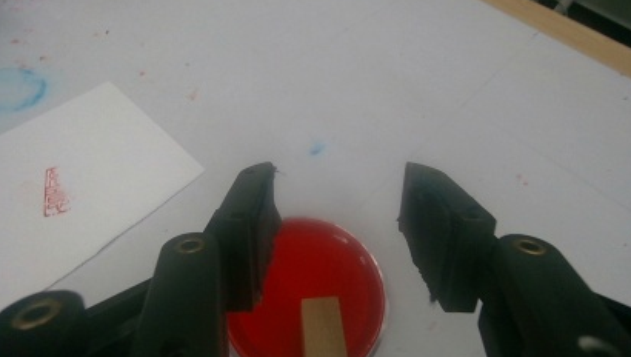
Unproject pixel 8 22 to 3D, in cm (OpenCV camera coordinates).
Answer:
(-23.4, -11.9, 25.2)

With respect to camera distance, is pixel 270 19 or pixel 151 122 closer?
pixel 151 122

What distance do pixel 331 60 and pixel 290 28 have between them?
0.052 meters

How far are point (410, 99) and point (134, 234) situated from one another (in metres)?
0.206

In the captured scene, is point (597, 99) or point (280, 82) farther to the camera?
point (597, 99)

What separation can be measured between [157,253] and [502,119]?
0.829 feet

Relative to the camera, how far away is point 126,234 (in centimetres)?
17.4

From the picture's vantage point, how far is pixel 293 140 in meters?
0.220

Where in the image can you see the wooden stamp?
(322, 331)

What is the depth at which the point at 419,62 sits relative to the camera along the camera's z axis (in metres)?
0.280

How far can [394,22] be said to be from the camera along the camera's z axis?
309 millimetres

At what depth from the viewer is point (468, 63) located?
287 mm

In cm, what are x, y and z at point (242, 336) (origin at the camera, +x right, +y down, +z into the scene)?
(-3.1, 6.8, 14.2)

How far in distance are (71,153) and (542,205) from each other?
294 millimetres

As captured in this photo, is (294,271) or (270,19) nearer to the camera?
(294,271)

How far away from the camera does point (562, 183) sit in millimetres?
228

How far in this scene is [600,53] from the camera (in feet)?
1.120

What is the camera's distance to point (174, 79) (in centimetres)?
23.9
